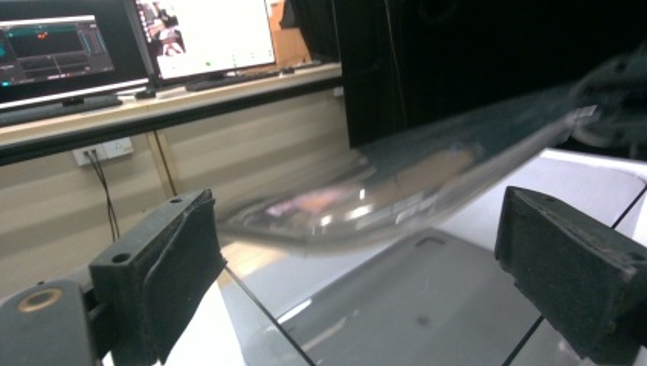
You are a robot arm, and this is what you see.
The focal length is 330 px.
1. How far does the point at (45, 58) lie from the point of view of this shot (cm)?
124.8 cm
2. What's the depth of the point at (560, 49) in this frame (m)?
1.030 m
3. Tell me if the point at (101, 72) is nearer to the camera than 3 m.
yes
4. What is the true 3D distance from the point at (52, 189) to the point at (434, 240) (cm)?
123.8 cm
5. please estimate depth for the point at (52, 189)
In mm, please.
1069 mm
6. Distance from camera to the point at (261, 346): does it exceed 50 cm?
no
